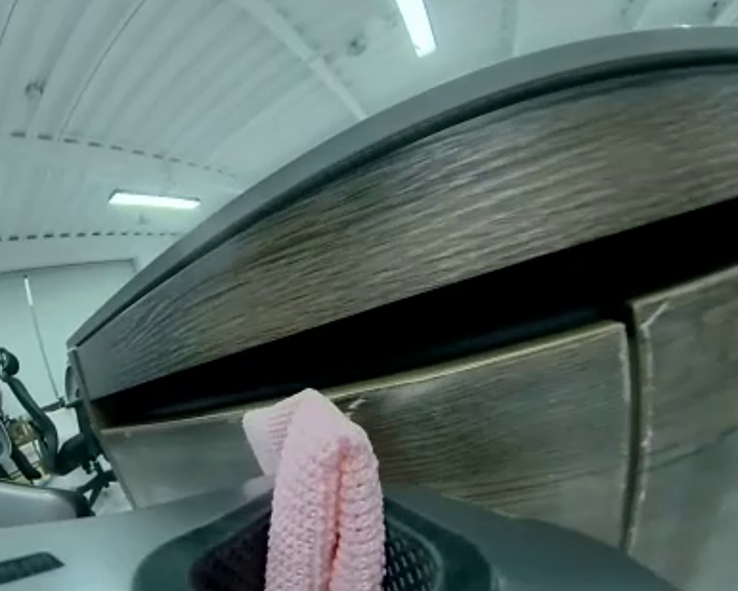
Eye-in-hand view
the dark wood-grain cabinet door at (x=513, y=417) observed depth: 10 cm
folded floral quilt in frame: False
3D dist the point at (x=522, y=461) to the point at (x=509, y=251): 8 cm
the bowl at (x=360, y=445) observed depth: Can't see any bowl
